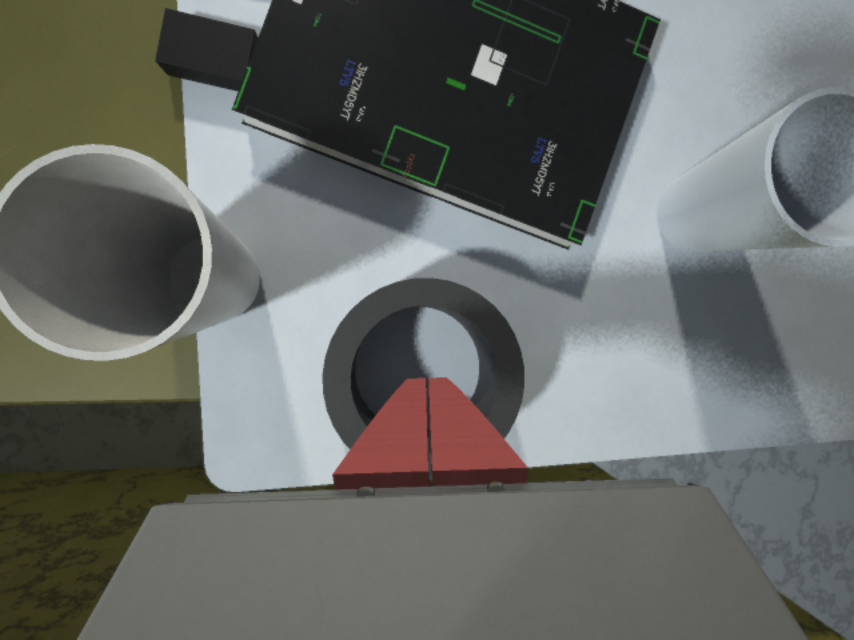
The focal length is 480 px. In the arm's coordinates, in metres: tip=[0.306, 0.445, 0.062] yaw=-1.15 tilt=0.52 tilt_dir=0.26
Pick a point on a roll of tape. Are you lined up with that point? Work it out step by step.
Roll of tape: pixel (491, 354)
Spot straight below the gripper: (409, 356)
Offset right in the image ≈ 0.041 m
Offset up in the image ≈ 0.004 m
Image right, in the arm's axes = (cos(yaw), sin(yaw)) = (cos(-1.15), sin(-1.15)) = (0.408, -0.913)
Image up, in the arm's axes = (-sin(yaw), cos(yaw)) = (0.913, 0.408)
Move = offset right × image right + offset up × image up = 0.041 × (0.408, -0.913) + 0.004 × (0.913, 0.408) = (0.020, -0.036) m
Goal = tip + move = (0.306, 0.445) + (0.020, -0.036) = (0.326, 0.409) m
Length of the move = √(0.020² + (-0.036)²) = 0.041 m
Lined up (within 0.02 m)? 0.041 ≥ 0.02, so no
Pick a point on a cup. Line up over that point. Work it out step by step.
Cup: pixel (115, 255)
Spot straight below the gripper: (409, 356)
Offset right in the image ≈ -0.141 m
Offset up in the image ≈ 0.058 m
Image right, in the arm's axes = (cos(yaw), sin(yaw)) = (cos(-1.15), sin(-1.15)) = (0.408, -0.913)
Image up, in the arm's axes = (-sin(yaw), cos(yaw)) = (0.913, 0.408)
Move = offset right × image right + offset up × image up = -0.141 × (0.408, -0.913) + 0.058 × (0.913, 0.408) = (-0.005, 0.152) m
Goal = tip + move = (0.306, 0.445) + (-0.005, 0.152) = (0.301, 0.597) m
Length of the move = √((-0.005)² + 0.152²) = 0.152 m
Lined up to begin with (within 0.02 m)? 0.152 ≥ 0.02, so no
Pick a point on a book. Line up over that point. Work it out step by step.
Book: pixel (458, 98)
Spot straight below the gripper: (409, 356)
Offset right in the image ≈ 0.031 m
Offset up in the image ≈ 0.148 m
Image right, in the arm's axes = (cos(yaw), sin(yaw)) = (cos(-1.15), sin(-1.15)) = (0.408, -0.913)
Image up, in the arm's axes = (-sin(yaw), cos(yaw)) = (0.913, 0.408)
Move = offset right × image right + offset up × image up = 0.031 × (0.408, -0.913) + 0.148 × (0.913, 0.408) = (0.148, 0.032) m
Goal = tip + move = (0.306, 0.445) + (0.148, 0.032) = (0.454, 0.477) m
Length of the move = √(0.148² + 0.032²) = 0.151 m
Lined up to begin with (within 0.02 m)? 0.151 ≥ 0.02, so no
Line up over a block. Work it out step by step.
Block: pixel (204, 50)
Spot straight below the gripper: (409, 356)
Offset right in the image ≈ -0.108 m
Offset up in the image ≈ 0.174 m
Image right, in the arm's axes = (cos(yaw), sin(yaw)) = (cos(-1.15), sin(-1.15)) = (0.408, -0.913)
Image up, in the arm's axes = (-sin(yaw), cos(yaw)) = (0.913, 0.408)
Move = offset right × image right + offset up × image up = -0.108 × (0.408, -0.913) + 0.174 × (0.913, 0.408) = (0.115, 0.170) m
Goal = tip + move = (0.306, 0.445) + (0.115, 0.170) = (0.421, 0.615) m
Length of the move = √(0.115² + 0.170²) = 0.205 m
Lined up to begin with (within 0.02 m)? 0.205 ≥ 0.02, so no
